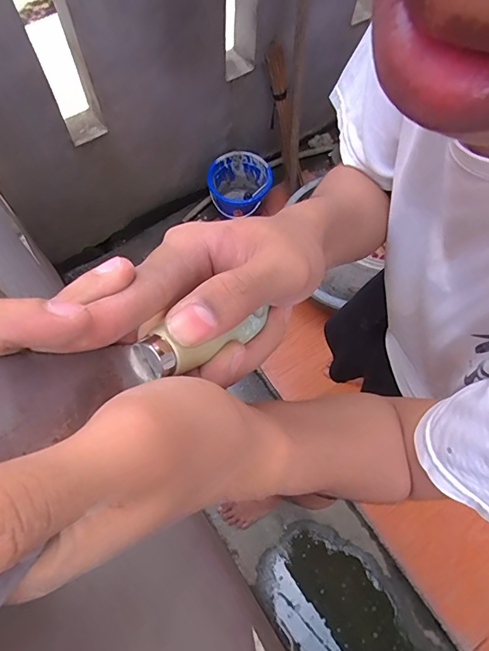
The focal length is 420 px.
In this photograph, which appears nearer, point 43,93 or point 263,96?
point 43,93

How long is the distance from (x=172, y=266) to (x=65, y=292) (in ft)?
0.141

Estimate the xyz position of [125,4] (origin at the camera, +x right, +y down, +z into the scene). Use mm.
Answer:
(-284, -769, 1013)

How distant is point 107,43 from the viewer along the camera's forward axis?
1.058 metres

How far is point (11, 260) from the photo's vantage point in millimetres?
1053

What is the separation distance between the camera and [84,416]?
0.130 meters

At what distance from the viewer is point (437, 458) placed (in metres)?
0.274

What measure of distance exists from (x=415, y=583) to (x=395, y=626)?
0.455ft

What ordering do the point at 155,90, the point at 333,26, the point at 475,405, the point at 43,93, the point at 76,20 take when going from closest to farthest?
the point at 475,405 < the point at 76,20 < the point at 43,93 < the point at 155,90 < the point at 333,26

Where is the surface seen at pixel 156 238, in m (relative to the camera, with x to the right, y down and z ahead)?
(-0.376, -0.373, 1.813)

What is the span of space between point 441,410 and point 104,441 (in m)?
0.244

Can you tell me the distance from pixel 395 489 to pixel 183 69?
4.259 ft

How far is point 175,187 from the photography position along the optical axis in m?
1.565

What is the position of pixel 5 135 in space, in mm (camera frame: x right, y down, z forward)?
(-606, -482, 1076)

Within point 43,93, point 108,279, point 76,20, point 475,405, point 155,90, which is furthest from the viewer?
point 155,90

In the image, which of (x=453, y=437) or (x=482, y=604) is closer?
(x=453, y=437)

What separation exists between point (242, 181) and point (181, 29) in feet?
2.102

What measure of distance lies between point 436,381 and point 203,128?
4.181ft

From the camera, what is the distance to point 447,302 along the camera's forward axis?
0.357 metres

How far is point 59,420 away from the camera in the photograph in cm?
12.4

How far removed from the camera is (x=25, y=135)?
1113 mm

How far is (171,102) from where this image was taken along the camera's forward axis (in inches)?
50.76

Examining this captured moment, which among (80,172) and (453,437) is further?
(80,172)
